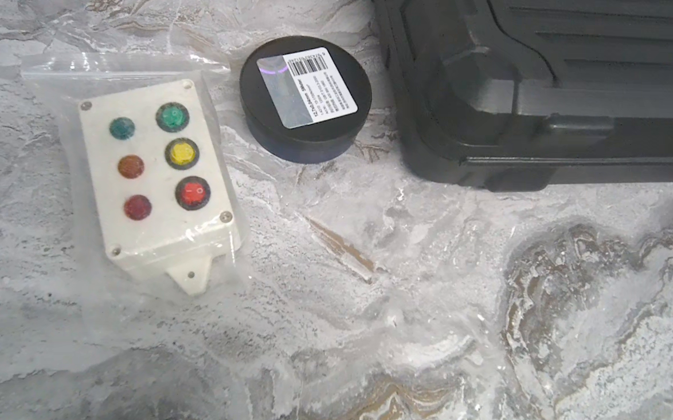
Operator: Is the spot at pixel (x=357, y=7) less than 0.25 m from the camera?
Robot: no
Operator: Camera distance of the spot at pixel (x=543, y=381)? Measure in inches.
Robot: ~8.1 in
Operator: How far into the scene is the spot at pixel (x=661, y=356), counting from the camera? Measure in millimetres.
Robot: ~224 mm
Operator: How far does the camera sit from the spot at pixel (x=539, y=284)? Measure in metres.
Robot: ~0.232 m
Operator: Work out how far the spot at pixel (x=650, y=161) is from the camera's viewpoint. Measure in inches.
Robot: ~9.3 in
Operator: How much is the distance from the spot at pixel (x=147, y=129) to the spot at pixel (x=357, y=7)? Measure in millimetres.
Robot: ~208 mm
